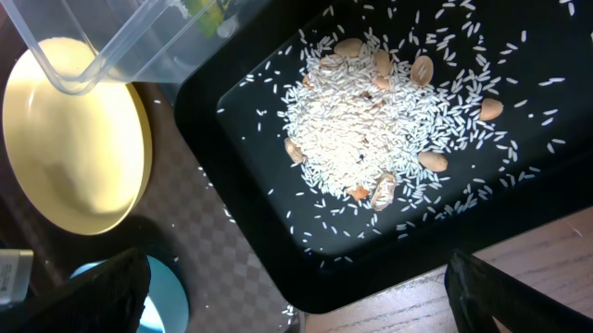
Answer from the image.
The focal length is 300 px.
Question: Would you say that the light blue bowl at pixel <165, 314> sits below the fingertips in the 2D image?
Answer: Yes

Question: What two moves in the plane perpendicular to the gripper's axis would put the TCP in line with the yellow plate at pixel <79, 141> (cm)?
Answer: Left 22.0 centimeters, down 3.3 centimeters

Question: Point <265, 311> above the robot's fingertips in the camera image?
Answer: No

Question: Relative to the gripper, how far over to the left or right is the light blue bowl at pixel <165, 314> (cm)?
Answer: Left 11.5 centimeters

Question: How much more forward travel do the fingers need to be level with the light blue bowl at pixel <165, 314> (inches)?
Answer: Approximately 4.4 inches

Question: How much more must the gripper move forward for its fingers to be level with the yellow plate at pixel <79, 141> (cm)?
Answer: Approximately 21.2 centimeters

